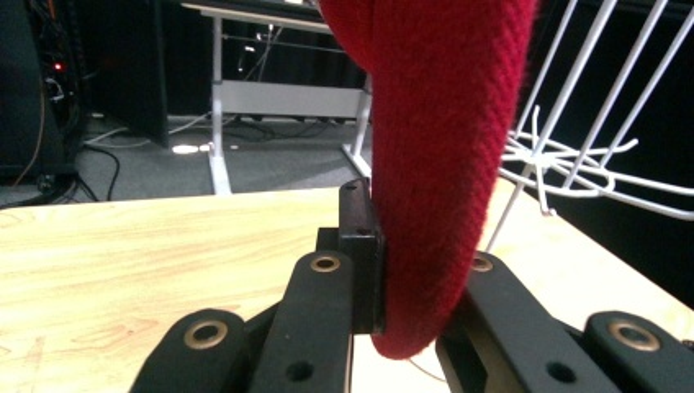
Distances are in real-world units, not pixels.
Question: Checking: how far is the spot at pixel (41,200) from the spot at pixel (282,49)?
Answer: 1.128 metres

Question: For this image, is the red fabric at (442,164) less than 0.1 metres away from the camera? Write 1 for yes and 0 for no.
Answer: 1

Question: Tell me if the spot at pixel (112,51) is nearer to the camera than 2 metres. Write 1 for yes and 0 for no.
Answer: 1

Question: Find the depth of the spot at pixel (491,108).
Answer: 0.054 metres

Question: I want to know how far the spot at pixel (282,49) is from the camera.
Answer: 1.673 metres

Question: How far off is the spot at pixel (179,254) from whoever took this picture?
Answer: 0.383 metres

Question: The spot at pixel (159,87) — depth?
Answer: 1.343 metres

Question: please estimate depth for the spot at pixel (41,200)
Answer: 1.225 metres

